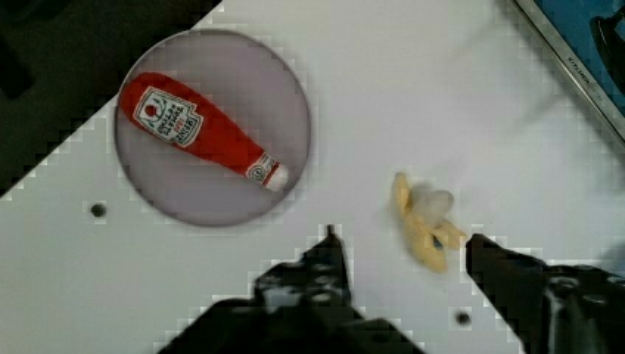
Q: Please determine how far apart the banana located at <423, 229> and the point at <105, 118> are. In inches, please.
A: about 16.9 inches
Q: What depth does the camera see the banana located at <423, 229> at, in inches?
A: about 23.3 inches
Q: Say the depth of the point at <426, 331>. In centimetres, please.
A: about 59.4 centimetres
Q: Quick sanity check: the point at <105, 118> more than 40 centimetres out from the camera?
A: yep
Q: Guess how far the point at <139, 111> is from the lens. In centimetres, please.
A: about 53.1 centimetres
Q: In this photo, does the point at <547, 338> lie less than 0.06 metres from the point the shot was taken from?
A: nope
